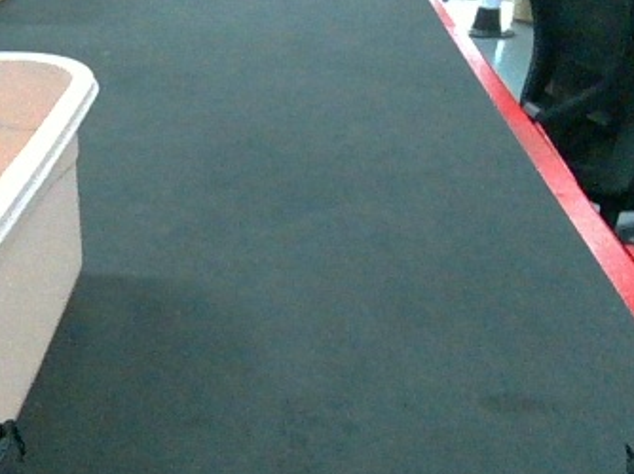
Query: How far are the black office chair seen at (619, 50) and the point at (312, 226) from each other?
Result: around 117.0 cm
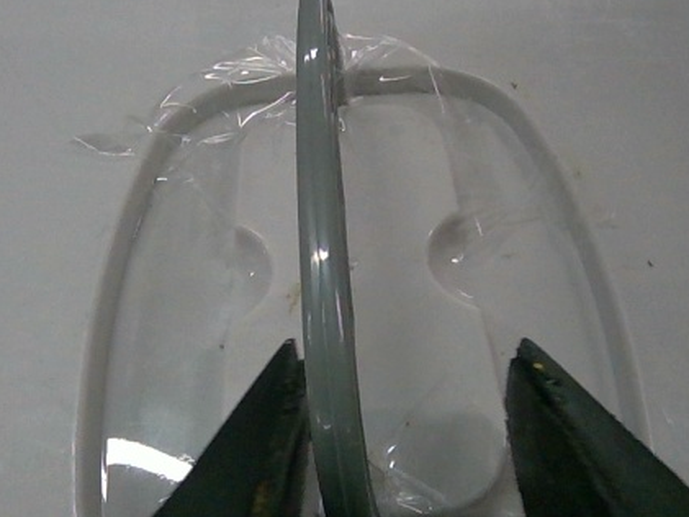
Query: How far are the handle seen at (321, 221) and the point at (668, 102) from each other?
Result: around 11.6 cm
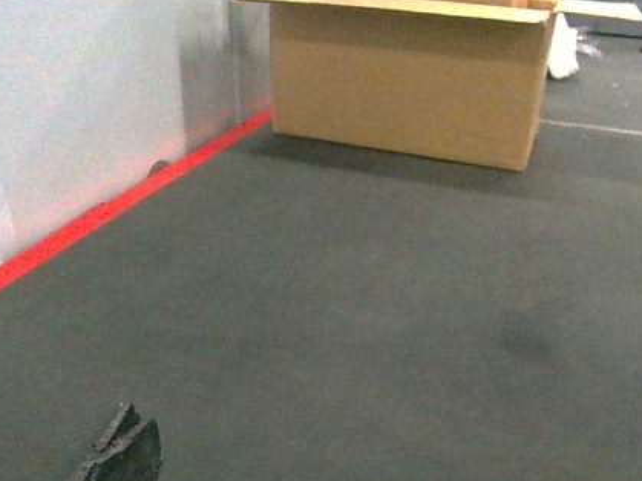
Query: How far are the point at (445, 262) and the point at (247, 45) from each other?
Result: around 70.4 cm
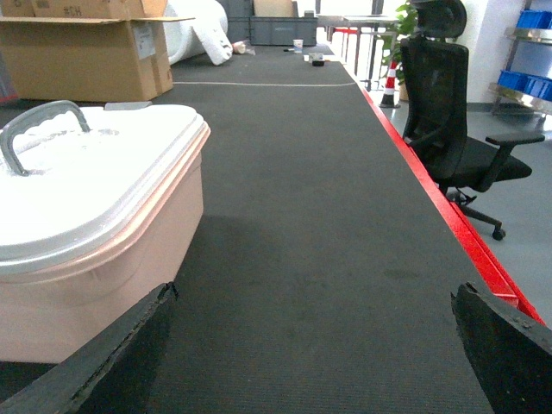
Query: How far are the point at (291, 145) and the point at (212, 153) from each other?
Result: around 18.9 cm
